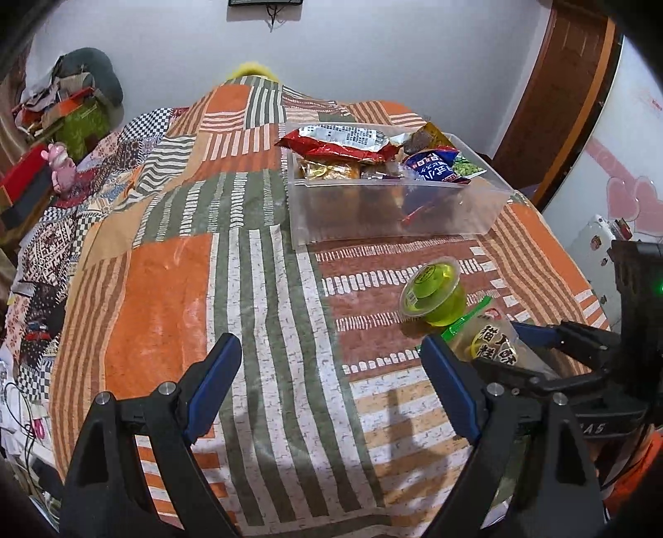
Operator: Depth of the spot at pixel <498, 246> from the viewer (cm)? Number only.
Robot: 27.0
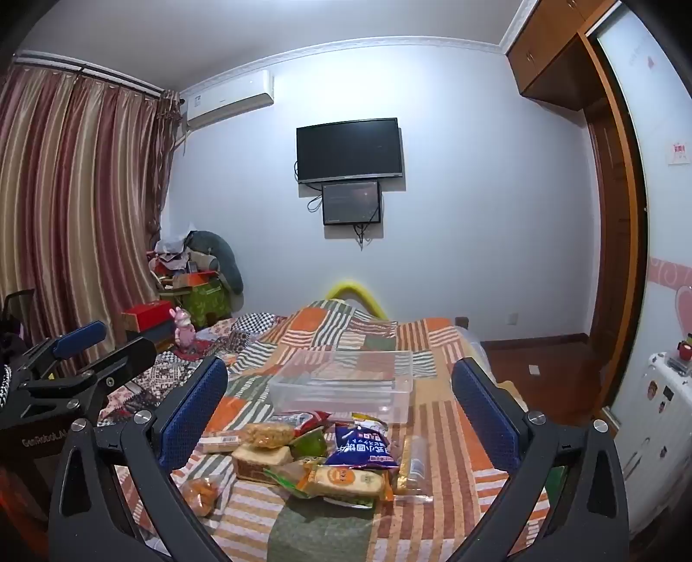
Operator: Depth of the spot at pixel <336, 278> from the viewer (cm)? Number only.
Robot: 191.5
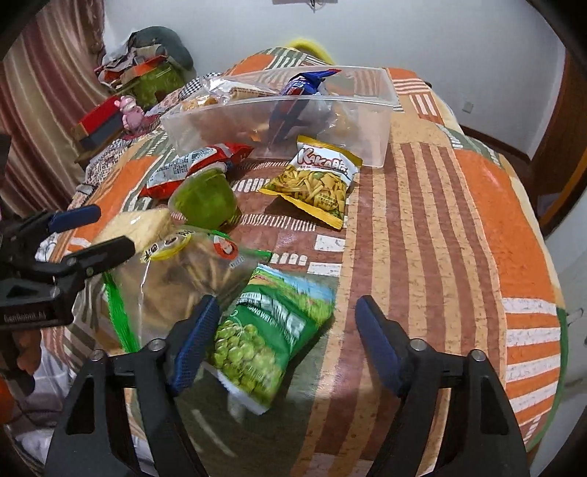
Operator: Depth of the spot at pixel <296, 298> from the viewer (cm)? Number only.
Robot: 10.4
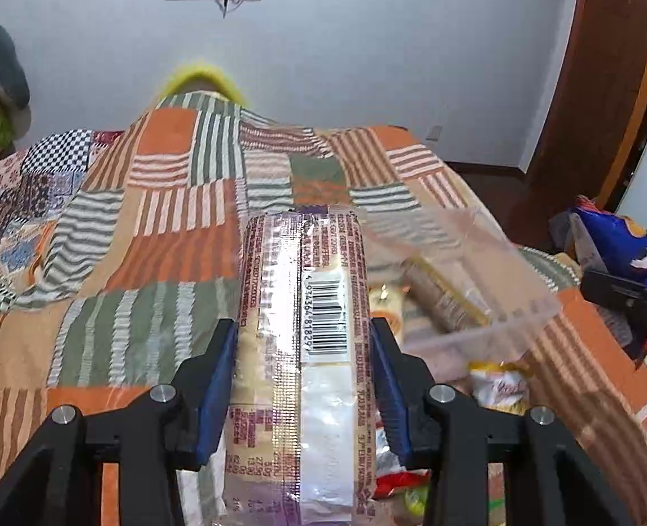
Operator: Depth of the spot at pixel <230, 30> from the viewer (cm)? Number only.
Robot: 118.4
